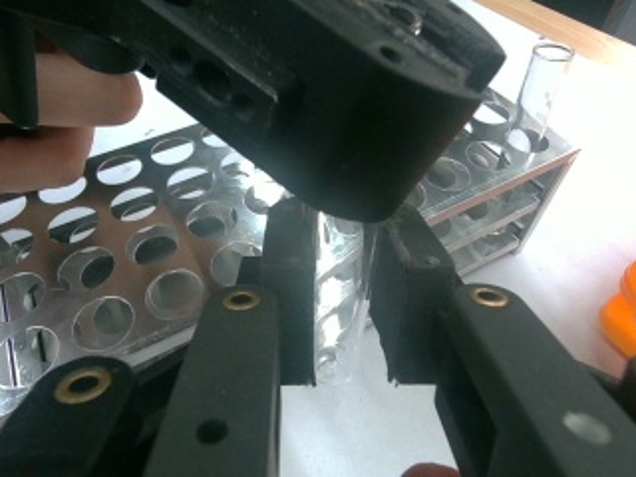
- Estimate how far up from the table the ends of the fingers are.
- Approx. 10.2 cm.
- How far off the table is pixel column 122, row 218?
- Approx. 7.1 cm.
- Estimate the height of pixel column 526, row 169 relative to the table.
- Approx. 7.2 cm.
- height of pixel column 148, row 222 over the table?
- Approx. 7.1 cm.
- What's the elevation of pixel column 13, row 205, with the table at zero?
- Approx. 6.9 cm.
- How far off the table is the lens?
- Approx. 19.3 cm.
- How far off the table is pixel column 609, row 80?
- Approx. 0.0 cm.
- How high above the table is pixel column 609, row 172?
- Approx. 0.0 cm.
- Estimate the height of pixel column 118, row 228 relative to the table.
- Approx. 7.1 cm.
